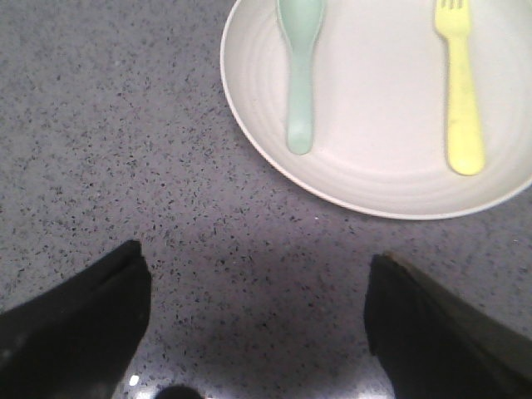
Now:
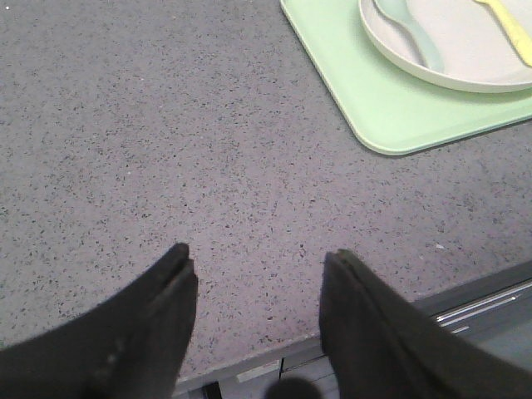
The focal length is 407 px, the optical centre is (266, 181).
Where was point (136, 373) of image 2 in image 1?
on the gripper
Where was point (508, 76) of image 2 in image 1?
out of view
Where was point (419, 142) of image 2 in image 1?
out of view
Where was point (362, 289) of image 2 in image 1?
on the gripper
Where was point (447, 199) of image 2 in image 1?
out of view
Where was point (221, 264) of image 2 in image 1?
hidden
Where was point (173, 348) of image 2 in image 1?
on the gripper
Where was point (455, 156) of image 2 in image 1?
out of view
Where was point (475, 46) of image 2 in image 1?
out of view
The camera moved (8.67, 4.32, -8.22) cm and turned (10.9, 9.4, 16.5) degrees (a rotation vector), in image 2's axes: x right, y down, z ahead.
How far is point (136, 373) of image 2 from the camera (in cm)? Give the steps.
In image 1: it moves with the camera, so can't triangulate
Depth by eye ≈ 7.5 cm
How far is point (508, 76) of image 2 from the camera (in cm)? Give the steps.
In image 1: out of view, so can't triangulate
Depth by eye ≈ 40.6 cm
